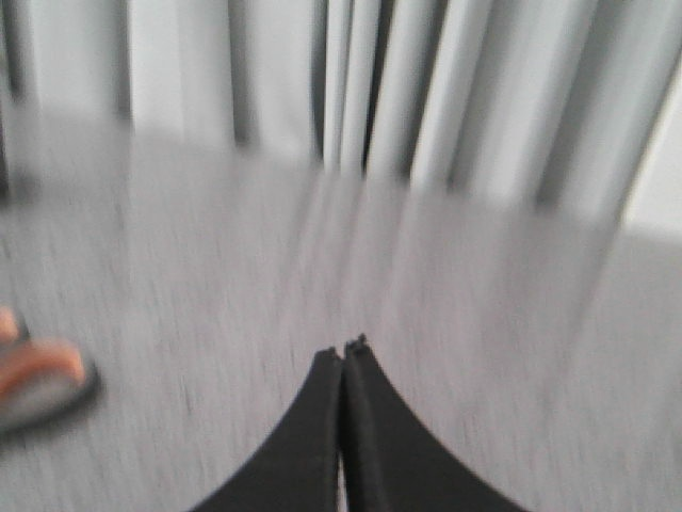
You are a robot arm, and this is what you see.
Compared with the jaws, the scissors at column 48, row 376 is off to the left.
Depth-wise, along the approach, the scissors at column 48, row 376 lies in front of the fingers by 10.9 centimeters.
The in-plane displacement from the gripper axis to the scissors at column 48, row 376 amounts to 13.5 centimeters to the left and 7.0 centimeters down.
